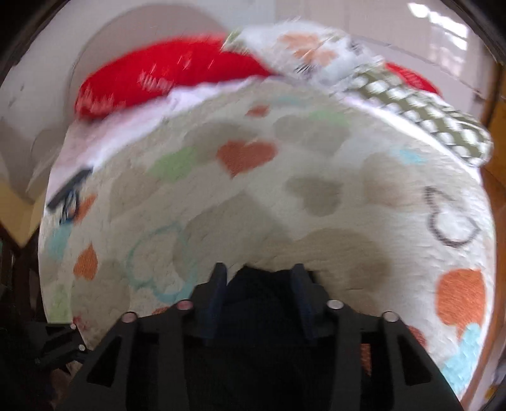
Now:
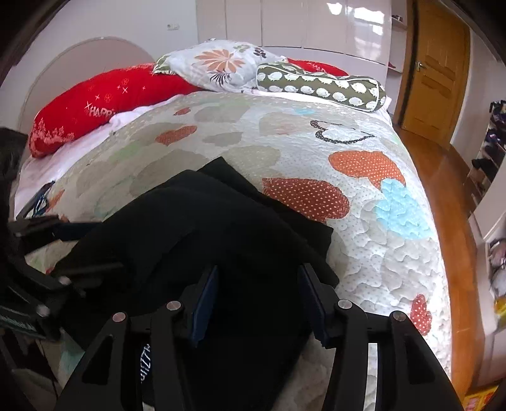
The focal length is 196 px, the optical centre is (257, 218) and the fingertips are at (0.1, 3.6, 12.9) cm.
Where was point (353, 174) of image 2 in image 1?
[448, 320]
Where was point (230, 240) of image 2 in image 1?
out of view
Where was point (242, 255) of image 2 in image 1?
out of view
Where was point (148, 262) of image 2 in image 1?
out of view
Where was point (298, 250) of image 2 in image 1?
out of view
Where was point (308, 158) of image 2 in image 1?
[415, 288]
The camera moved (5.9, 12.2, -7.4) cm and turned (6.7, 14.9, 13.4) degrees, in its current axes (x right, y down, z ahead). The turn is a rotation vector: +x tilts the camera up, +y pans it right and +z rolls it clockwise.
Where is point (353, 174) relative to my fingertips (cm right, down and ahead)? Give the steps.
In image 1: (448, 320)
Lens distortion: too large to triangulate
Estimated depth ≈ 21.1 cm
Right of the camera ≈ 11.5 cm
Down from the camera ≈ -5.3 cm
From the fingertips = (right, down, depth) - fingertips = (11.5, -5.3, 21.1) - (0.1, 3.6, 12.9) = (11.4, -8.9, 8.2) cm
Between the fingers? no
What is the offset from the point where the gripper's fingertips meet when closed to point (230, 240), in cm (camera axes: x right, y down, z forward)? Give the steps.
In image 1: out of view, so can't triangulate
Estimated depth ≈ 12.1 cm
Right of the camera = (x - centre x) * depth / focal length = (230 - 257) * 12.1 / 196 = -1.7 cm
Down from the camera = (y - centre y) * depth / focal length = (240 - 218) * 12.1 / 196 = 1.4 cm
From the fingertips = (right, down, depth) - fingertips = (-1.7, 1.4, 12.1) - (0.1, 3.6, 12.9) = (-1.8, -2.2, -0.8) cm
Between the fingers? no
